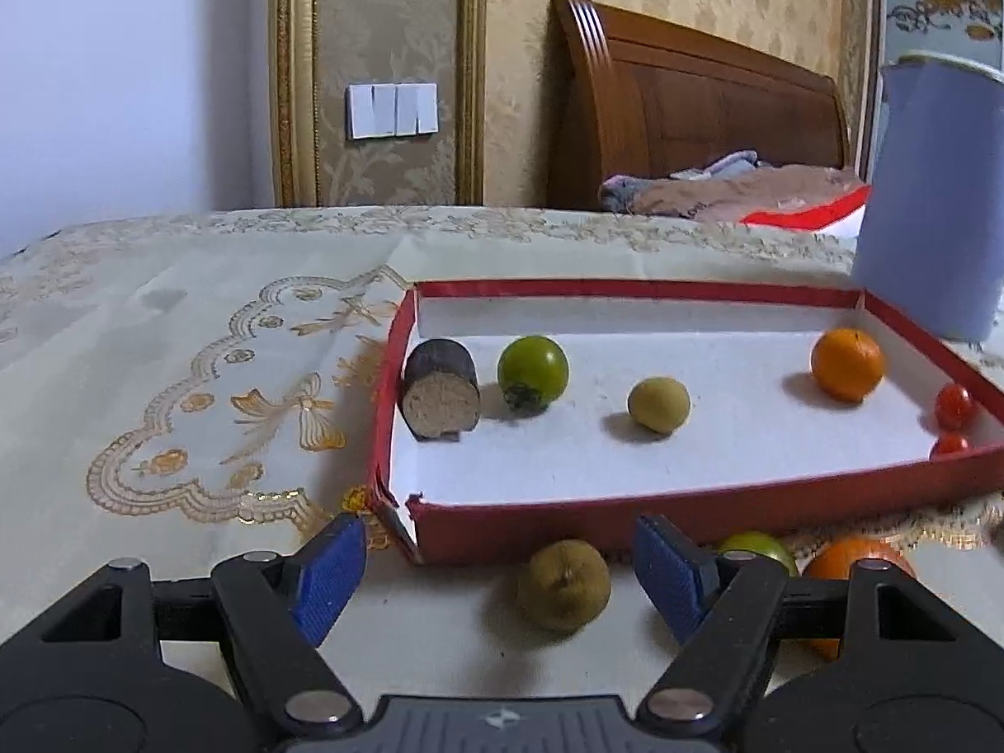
<question>Is the left half of the image free of the part of the wooden headboard at <689, 100>?</question>
<answer>yes</answer>
<question>To keep the brown-green fruit at <563, 585> from colliding with the blue kettle, which sideways direction in the image should it not be moved, left or right?</question>
<answer>right</answer>
<question>Which side of the brown-green fruit at <563, 585> is the inner side, facing the blue kettle, in the image, right or left?</question>
<answer>right</answer>
